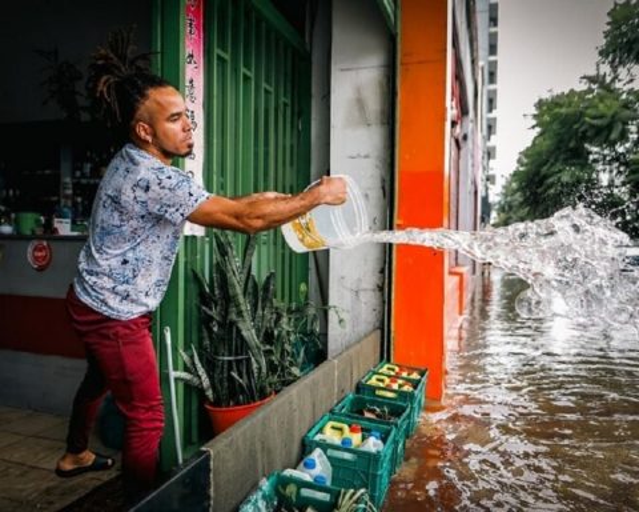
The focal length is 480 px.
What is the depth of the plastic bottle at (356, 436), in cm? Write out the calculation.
Opposite edges: (355, 423), (355, 447)
Real size ≈ 14.3 cm
Size in the image = 447 − 423 = 24 px
Distance = focal length × real size ÷ size in the image = 480 × 14.3 ÷ 24 = 286.0 cm
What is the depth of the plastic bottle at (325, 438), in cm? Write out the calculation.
Opposite edges: (314, 436), (340, 441)
Real size ≈ 15.7 cm
Size in the image = √((340 − 314)² + (441 − 436)²) = 26 px
Distance = focal length × real size ÷ size in the image = 480 × 15.7 ÷ 26 = 289.8 cm
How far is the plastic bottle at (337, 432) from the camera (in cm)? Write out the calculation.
Opposite edges: (322, 432), (349, 432)
Real size ≈ 16.9 cm
Size in the image = 349 − 322 = 27 px
Distance = focal length × real size ÷ size in the image = 480 × 16.9 ÷ 27 = 300.4 cm
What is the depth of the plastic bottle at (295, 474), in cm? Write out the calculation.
Opposite edges: (282, 471), (312, 479)
Real size ≈ 15.8 cm
Size in the image = √((312 − 282)² + (479 − 471)²) = 31 px
Distance = focal length × real size ÷ size in the image = 480 × 15.8 ÷ 31 = 244.6 cm
